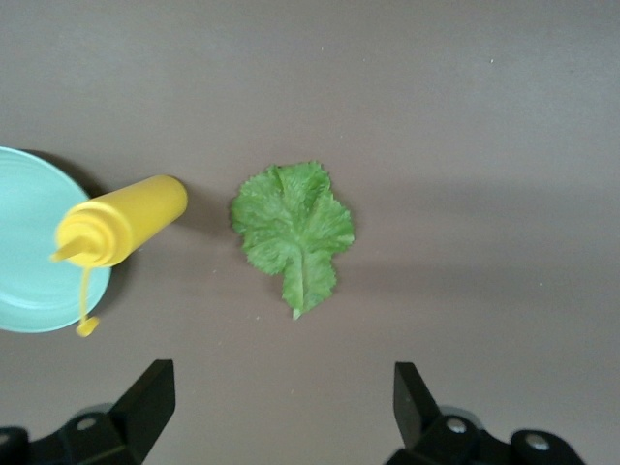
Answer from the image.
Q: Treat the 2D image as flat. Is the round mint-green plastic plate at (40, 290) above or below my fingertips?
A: In the 2D image, the round mint-green plastic plate at (40, 290) is above the fingertips.
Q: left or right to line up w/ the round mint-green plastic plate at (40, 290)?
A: Confirmed: left.
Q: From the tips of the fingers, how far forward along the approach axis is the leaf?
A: 22.4 centimetres ahead.
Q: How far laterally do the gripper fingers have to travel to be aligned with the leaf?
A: Should be 1.3 centimetres to the left.
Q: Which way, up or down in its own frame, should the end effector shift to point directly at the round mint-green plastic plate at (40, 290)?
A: The gripper should go down.
